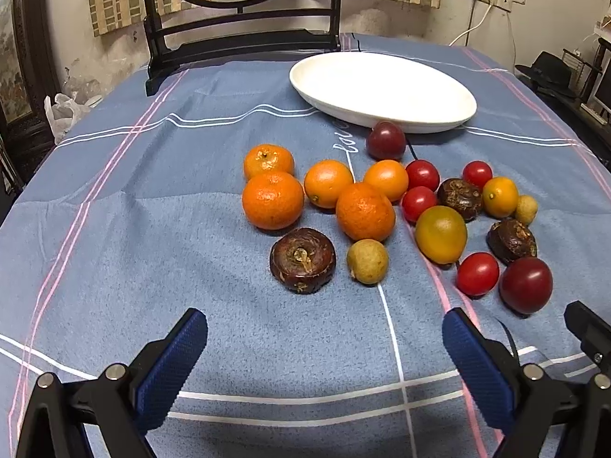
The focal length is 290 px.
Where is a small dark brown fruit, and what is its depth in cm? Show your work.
Location: (303, 258)
Edge pixels: (281, 282), (327, 237)
Apparent size = sqrt((327 - 281)^2 + (282 - 237)^2) = 64 px
Real size: about 4.1 cm
Depth = focal length * real size / apparent size = 290 * 4.1 / 64 = 18.6 cm
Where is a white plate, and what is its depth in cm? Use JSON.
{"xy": [363, 89], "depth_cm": 37.5}
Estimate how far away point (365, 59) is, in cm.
41.5
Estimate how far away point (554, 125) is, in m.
0.362
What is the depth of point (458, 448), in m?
0.114
